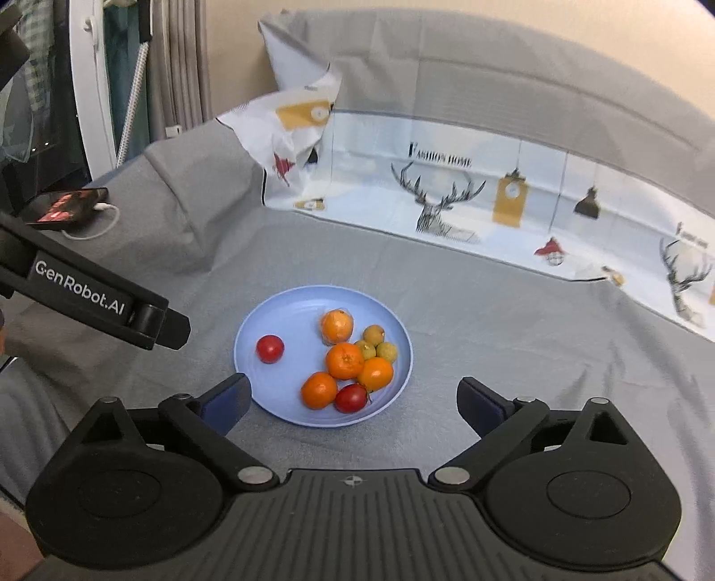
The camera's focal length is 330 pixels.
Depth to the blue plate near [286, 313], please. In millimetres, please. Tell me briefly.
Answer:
Roughly 405 mm from the viewpoint.
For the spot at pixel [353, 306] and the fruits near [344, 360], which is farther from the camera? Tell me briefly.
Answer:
The spot at pixel [353, 306] is farther.
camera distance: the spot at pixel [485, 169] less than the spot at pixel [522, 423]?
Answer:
No
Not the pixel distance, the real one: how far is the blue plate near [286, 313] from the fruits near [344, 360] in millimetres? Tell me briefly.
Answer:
Approximately 120 mm.
